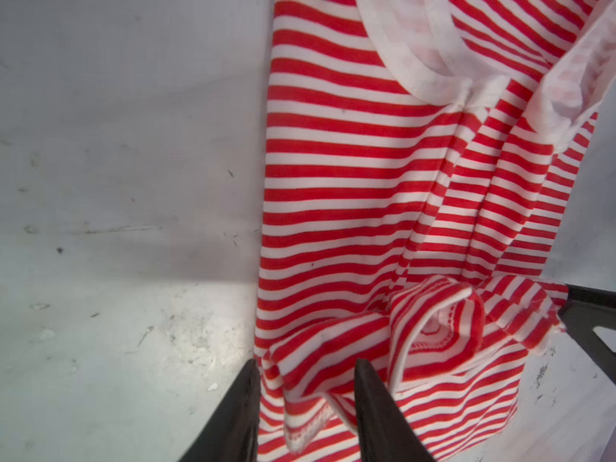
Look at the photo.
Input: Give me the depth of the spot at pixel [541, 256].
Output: approx. 19.8 cm
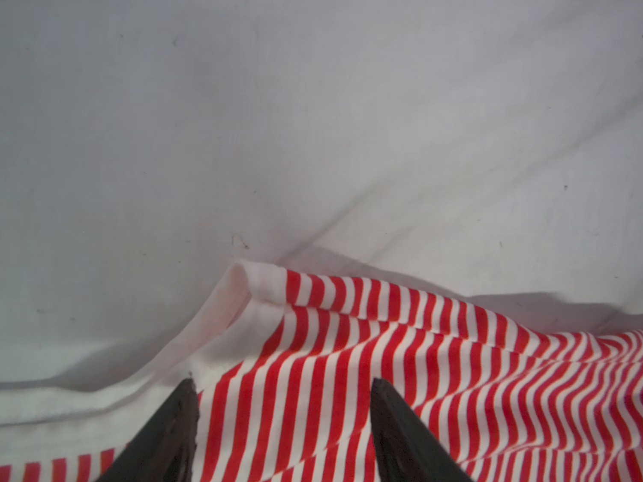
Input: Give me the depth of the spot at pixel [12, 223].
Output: approx. 8.3 cm
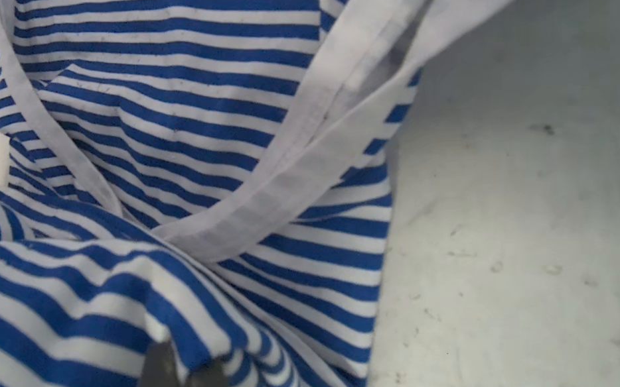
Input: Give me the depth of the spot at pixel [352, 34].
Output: approx. 13.7 cm
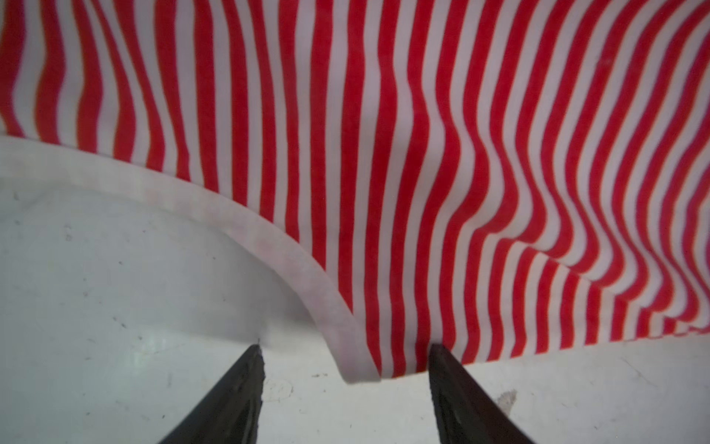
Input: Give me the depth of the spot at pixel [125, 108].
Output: approx. 7.6 cm
